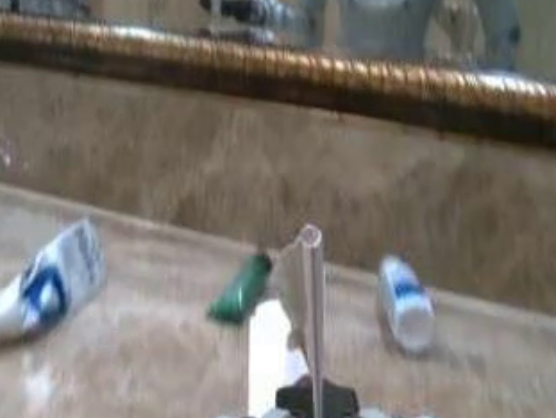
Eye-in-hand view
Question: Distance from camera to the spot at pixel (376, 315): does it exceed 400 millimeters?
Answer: yes

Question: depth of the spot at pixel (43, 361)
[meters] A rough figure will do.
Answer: 0.42

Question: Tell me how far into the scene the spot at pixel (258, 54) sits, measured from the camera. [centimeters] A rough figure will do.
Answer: 65

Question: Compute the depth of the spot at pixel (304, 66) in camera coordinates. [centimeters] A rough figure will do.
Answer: 63

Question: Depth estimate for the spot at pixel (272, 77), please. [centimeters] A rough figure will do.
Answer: 65

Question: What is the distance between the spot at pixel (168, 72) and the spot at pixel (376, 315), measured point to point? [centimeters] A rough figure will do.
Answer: 33

